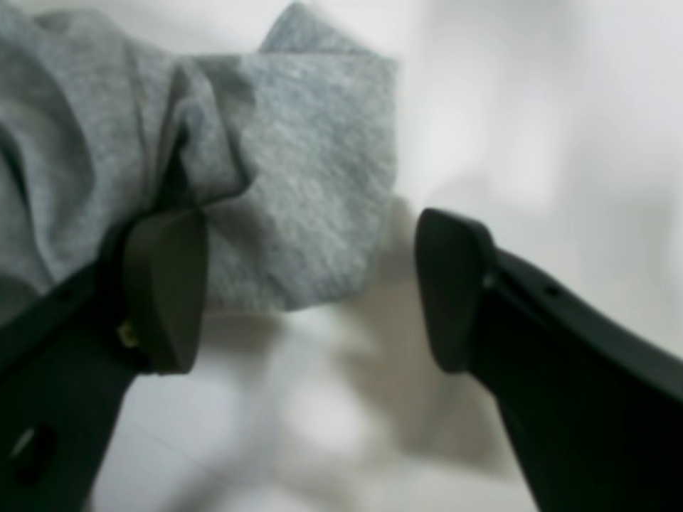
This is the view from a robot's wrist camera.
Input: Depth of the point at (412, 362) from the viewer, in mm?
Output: 118 millimetres
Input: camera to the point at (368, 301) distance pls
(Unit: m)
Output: 0.122 metres
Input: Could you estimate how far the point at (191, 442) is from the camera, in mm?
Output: 127 millimetres
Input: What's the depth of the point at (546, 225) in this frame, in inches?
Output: 4.5 inches
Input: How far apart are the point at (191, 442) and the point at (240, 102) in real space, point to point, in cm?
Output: 10.9 centimetres
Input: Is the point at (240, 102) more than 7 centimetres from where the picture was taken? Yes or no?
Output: yes
